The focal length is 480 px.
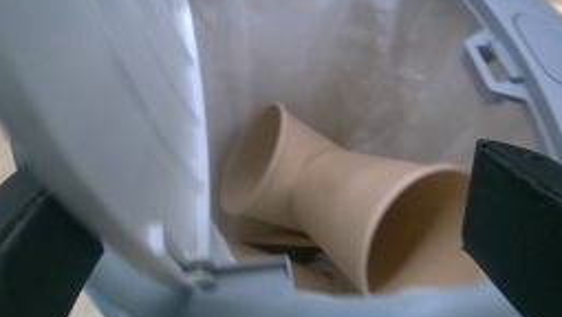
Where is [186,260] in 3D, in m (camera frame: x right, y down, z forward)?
(-0.026, 0.027, 0.128)

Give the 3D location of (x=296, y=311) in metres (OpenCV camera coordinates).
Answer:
(0.004, 0.040, 0.129)

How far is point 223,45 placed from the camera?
26.3 cm

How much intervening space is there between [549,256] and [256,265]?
0.257ft

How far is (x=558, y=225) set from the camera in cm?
7.6

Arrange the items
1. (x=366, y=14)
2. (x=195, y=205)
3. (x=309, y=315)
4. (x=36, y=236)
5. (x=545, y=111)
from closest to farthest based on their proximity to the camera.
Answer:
(x=36, y=236) → (x=309, y=315) → (x=195, y=205) → (x=545, y=111) → (x=366, y=14)

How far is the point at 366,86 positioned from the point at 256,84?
0.217 ft

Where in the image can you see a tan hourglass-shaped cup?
[342,203]

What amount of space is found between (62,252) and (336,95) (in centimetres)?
24.0

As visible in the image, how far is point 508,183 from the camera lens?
0.286 feet

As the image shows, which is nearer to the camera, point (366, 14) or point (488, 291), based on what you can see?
point (488, 291)

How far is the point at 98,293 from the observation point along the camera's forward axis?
0.136m

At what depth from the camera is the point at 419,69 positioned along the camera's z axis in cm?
26.0

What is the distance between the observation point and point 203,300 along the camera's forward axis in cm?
12.8

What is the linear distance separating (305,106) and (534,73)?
0.490ft

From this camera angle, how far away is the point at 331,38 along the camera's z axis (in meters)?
0.274

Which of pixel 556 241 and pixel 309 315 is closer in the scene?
pixel 556 241

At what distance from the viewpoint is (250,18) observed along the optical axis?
25.8 centimetres
